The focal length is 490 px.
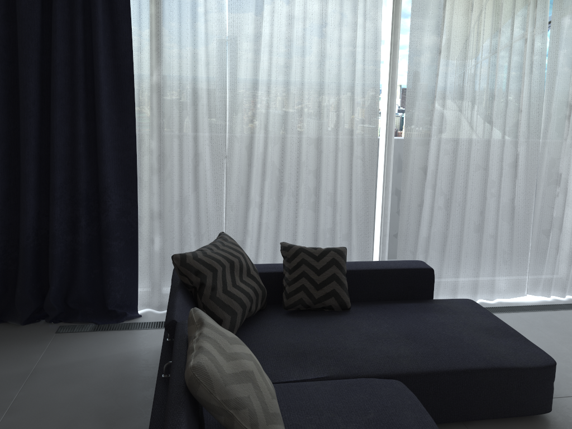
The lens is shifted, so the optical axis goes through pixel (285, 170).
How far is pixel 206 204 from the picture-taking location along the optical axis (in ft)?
11.5

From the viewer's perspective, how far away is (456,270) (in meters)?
3.81

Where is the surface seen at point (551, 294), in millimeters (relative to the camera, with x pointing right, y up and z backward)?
(2169, -1014, -4030)

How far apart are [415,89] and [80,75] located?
229cm

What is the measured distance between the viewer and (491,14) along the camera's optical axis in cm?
360

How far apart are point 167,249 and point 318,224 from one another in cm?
109

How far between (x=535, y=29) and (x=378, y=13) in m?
1.23

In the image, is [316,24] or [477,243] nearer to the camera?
[316,24]

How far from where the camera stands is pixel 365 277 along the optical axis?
3053 mm

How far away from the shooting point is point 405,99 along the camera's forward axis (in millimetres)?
3806

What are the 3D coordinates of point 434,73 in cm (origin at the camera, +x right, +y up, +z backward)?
(106, 69, -353)

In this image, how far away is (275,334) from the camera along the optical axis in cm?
251

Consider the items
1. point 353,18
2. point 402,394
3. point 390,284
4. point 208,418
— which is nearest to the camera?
point 208,418

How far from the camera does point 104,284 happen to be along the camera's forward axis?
3.37 metres

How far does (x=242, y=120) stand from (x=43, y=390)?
1.99 metres

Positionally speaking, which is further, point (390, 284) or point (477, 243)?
point (477, 243)

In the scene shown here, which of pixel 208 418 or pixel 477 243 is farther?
pixel 477 243

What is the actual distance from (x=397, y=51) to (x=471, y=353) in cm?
217

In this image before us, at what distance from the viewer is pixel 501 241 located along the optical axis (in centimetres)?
389

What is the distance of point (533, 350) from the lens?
2507 millimetres

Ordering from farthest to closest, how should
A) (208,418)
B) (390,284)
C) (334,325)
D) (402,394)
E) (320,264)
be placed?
(390,284) → (320,264) → (334,325) → (402,394) → (208,418)

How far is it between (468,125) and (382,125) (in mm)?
635

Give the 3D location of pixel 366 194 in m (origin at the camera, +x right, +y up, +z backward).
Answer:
(0.60, -0.18, -3.67)
